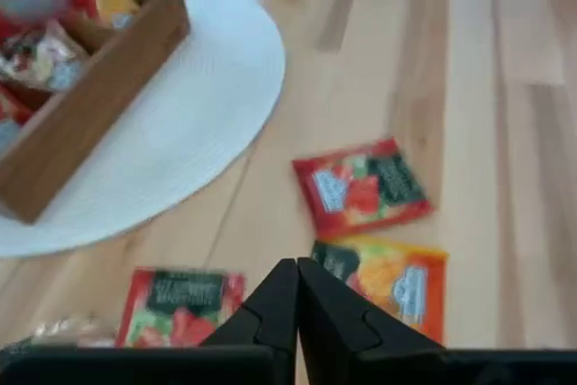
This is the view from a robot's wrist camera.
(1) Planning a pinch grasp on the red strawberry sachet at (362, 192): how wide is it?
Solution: about 77 mm
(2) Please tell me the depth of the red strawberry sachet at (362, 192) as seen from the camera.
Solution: about 256 mm
